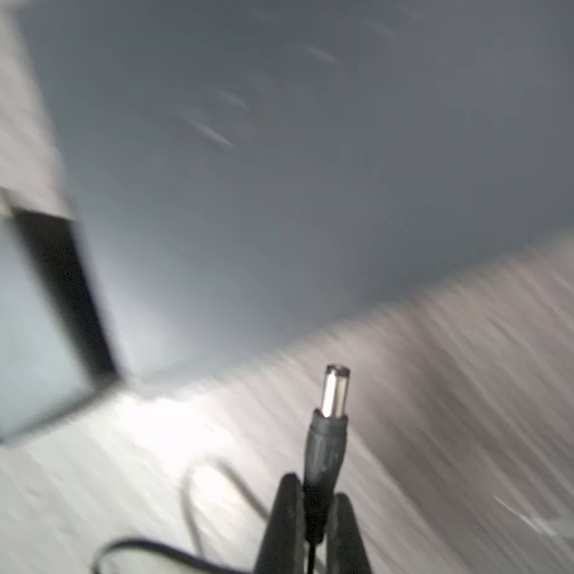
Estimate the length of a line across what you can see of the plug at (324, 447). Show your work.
True size ≈ 3.6 cm
Edge pixels: (309, 545), (338, 365)
Size in the image = sqrt((338 - 309)^2 + (545 - 365)^2) = 182 px
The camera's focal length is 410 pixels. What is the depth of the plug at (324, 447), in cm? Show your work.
Distance from the camera = focal length * true size / size in the image = 410 * 3.6 / 182 = 8.1 cm
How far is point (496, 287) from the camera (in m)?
0.109
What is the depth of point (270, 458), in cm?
12.0
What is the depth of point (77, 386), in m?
0.102
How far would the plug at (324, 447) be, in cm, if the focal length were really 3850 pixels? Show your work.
Distance from the camera = focal length * true size / size in the image = 3850 * 3.6 / 182 = 76.2 cm
